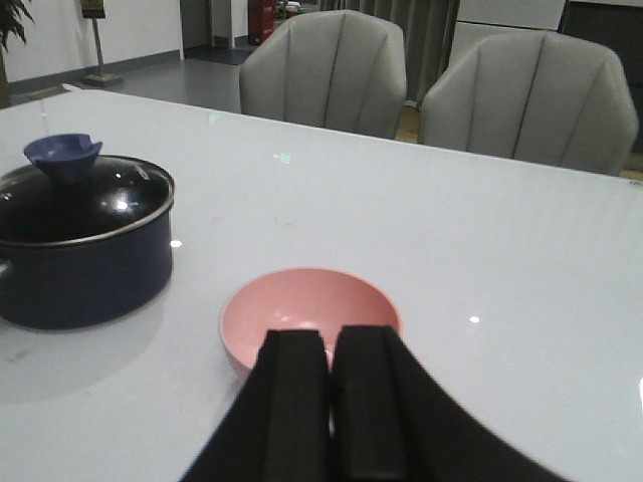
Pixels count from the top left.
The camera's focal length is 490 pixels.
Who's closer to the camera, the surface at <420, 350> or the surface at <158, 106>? That's the surface at <420, 350>.
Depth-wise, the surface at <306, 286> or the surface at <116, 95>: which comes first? I'd say the surface at <306, 286>.
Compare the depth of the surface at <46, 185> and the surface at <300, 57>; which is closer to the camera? The surface at <46, 185>.
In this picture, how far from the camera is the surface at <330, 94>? Its depth is about 1466 millimeters.
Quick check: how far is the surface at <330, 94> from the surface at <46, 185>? 1116 millimeters
